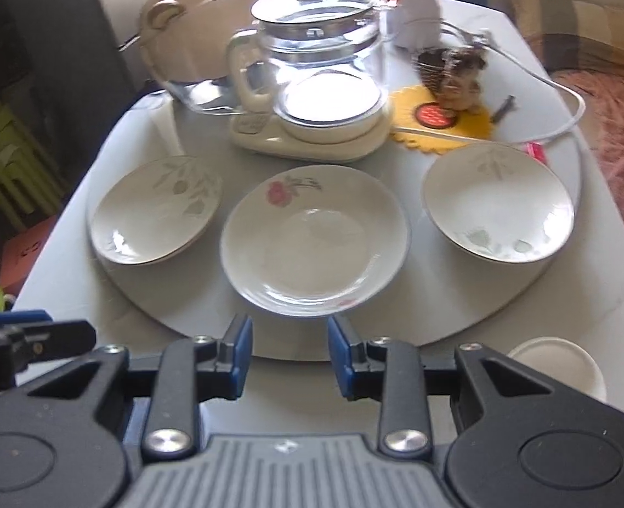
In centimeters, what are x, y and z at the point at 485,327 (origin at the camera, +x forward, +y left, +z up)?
(39.8, -18.3, -7.9)

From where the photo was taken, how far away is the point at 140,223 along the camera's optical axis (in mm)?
516

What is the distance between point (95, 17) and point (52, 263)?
1.149m

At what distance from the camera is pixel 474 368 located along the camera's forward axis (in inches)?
3.17

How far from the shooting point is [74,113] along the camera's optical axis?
1.604 metres

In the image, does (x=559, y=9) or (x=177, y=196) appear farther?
(x=559, y=9)

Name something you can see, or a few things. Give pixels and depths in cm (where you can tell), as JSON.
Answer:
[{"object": "small white bowl", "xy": [560, 361], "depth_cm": 33.5}, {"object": "yellow mat", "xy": [436, 121], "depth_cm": 56.9}, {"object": "deeper leaf-patterned bowl", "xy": [499, 205], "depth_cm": 46.6}, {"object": "cream bear-shaped container", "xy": [193, 29], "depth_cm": 52.8}, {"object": "pink flower", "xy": [279, 194], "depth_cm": 49.2}, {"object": "glass kettle", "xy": [317, 46]}]

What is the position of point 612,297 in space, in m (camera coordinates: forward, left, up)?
(0.391, -0.362, -0.059)

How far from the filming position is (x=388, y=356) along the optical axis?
0.305ft

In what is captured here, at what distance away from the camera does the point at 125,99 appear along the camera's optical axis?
147.3 centimetres

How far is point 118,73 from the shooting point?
136.1 cm

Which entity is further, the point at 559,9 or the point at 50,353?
the point at 559,9

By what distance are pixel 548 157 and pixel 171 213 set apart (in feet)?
1.759

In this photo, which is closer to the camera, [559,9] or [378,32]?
[378,32]

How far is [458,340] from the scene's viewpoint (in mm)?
394

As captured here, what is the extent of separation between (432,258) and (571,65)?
57.72 inches

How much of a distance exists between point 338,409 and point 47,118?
203.9 cm

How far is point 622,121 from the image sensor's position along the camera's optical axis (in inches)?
41.93
